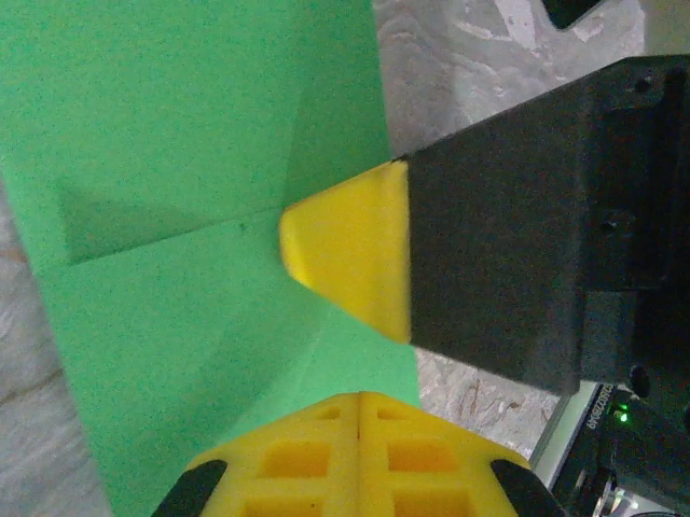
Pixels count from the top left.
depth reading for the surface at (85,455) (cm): 8.1
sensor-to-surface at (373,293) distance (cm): 8.2
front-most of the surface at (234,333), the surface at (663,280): surface at (663,280)
